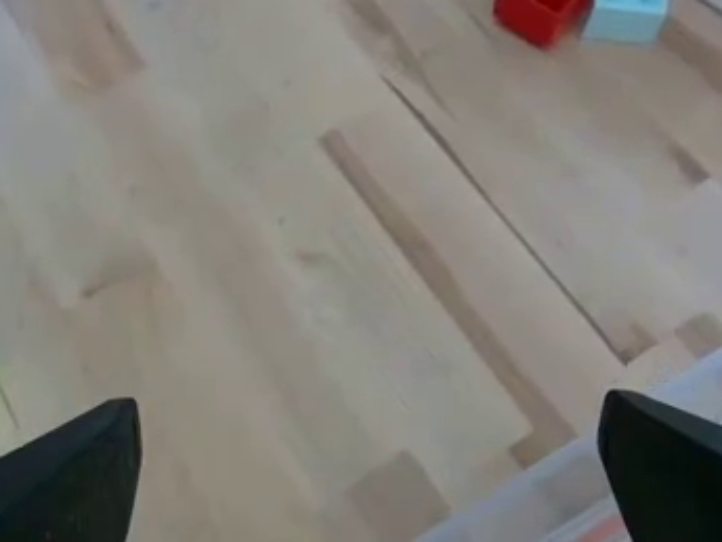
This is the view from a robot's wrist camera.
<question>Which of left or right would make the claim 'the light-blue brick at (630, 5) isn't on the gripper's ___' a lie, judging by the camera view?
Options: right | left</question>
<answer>right</answer>
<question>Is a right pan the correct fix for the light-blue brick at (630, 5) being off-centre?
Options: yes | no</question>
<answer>yes</answer>
